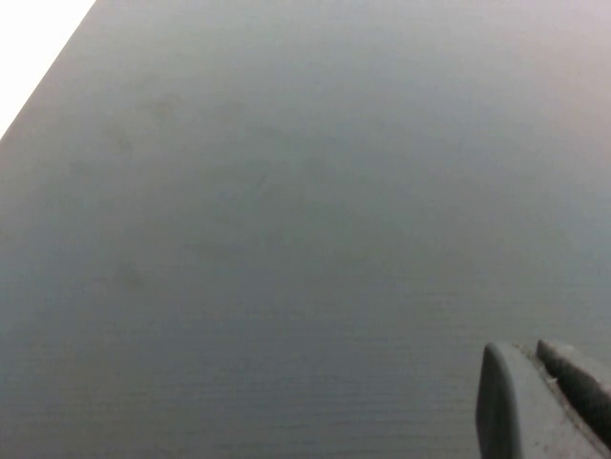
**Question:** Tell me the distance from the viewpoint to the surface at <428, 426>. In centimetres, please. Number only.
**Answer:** 18.2

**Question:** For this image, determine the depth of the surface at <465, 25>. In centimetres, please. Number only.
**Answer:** 46.0

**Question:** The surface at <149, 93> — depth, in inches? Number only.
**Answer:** 13.6

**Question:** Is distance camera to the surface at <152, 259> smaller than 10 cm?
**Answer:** no

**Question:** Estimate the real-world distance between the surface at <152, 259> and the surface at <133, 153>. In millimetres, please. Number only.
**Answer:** 82

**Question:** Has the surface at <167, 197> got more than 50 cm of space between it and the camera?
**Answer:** no

